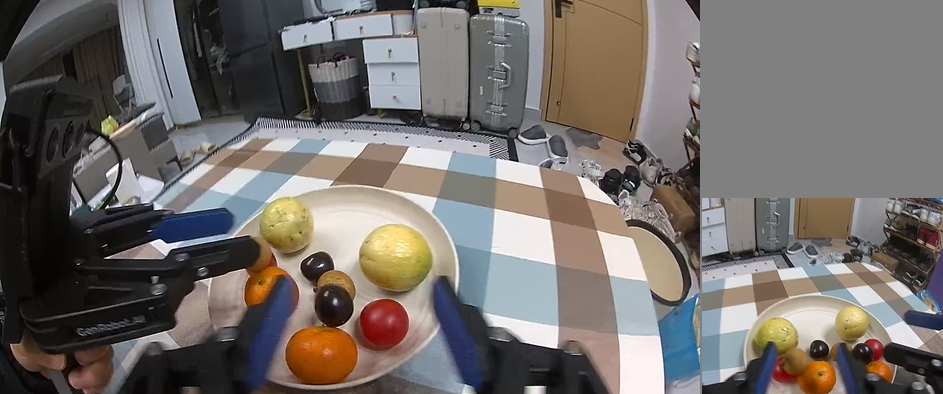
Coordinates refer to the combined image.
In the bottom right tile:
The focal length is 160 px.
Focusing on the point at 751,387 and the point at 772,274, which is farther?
the point at 772,274

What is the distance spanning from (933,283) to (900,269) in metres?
0.444

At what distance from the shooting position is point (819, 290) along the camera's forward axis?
0.333 m

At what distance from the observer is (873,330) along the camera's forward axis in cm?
23.8

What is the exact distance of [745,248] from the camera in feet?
4.735

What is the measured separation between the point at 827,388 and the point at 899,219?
6.140 feet

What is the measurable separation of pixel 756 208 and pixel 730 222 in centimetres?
28.2

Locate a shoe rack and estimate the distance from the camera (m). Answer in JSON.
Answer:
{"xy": [913, 229], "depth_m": 1.305}

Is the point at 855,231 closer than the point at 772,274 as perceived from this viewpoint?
No

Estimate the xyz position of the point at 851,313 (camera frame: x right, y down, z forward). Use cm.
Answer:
(3.9, 2.3, 20.5)

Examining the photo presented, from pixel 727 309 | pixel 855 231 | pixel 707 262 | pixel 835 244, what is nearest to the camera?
pixel 727 309

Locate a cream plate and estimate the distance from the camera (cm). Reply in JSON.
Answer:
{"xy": [811, 308], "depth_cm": 26.4}

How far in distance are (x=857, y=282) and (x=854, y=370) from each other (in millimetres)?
314

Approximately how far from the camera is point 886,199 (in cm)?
166.4

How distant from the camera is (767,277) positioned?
351 millimetres

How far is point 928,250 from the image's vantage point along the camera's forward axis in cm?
114.9

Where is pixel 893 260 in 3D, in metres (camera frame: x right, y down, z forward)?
(0.723, -0.361, 1.468)

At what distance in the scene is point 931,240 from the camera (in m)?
1.105

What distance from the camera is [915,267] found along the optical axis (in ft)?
4.338
